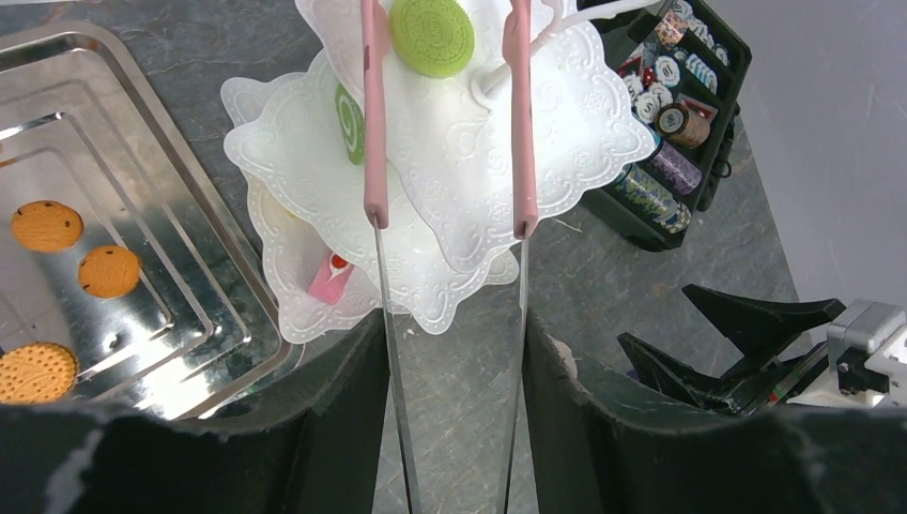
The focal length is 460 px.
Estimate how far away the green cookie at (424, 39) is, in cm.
23.0
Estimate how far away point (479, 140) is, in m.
0.235
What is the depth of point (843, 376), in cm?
28.0
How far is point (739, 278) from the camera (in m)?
0.652
